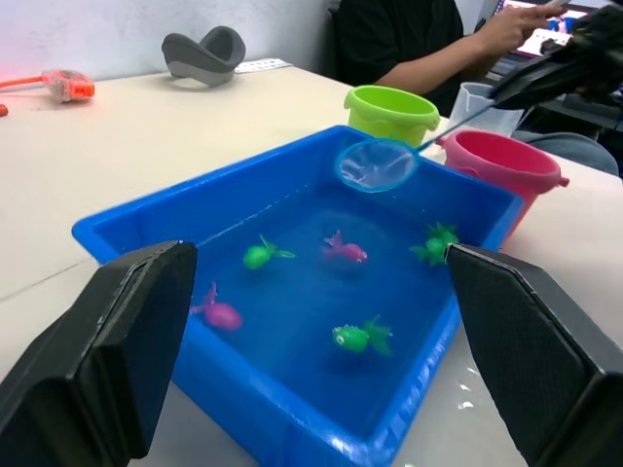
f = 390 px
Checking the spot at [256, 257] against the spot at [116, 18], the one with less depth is the spot at [256, 257].
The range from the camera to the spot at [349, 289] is 302 millimeters.
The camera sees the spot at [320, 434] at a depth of 140 millimeters.
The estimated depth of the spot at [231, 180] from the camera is 293 millimeters.
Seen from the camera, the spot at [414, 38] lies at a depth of 986 millimeters.
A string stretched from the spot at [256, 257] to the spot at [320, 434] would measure 169 millimeters.
